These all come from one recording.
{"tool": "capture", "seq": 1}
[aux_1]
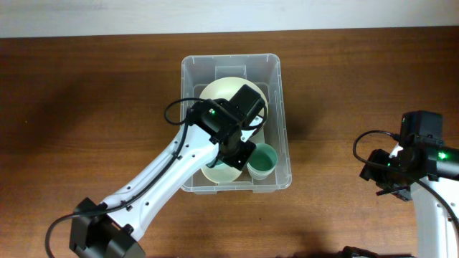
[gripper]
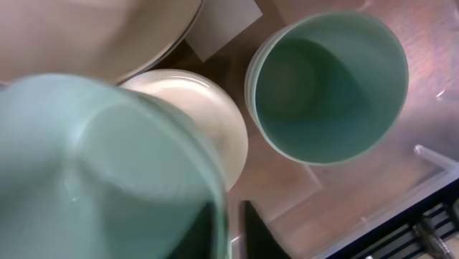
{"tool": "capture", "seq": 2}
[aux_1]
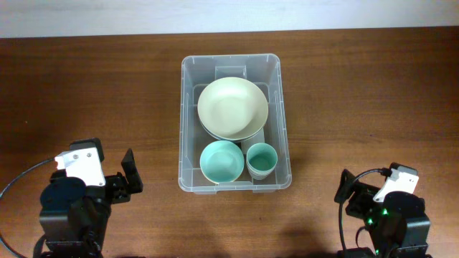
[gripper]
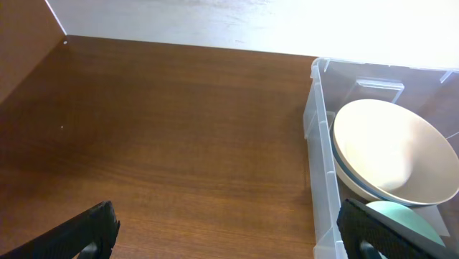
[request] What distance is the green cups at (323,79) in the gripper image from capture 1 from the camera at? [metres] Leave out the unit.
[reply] 0.182
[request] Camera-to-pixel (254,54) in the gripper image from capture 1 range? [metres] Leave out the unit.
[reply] 0.225
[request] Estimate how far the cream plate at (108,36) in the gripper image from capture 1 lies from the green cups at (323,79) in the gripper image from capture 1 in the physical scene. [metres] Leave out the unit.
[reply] 0.173
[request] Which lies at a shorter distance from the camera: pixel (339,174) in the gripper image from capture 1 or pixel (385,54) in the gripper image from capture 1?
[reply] pixel (385,54) in the gripper image from capture 1
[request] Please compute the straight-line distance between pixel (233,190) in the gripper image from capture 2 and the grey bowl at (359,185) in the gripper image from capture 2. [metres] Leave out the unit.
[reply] 0.203
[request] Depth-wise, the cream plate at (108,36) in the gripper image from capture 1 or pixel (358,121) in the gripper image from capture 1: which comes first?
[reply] pixel (358,121) in the gripper image from capture 1
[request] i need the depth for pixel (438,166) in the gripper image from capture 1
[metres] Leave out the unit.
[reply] 0.282
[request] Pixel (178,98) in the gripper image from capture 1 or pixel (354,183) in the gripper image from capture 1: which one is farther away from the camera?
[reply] pixel (354,183) in the gripper image from capture 1
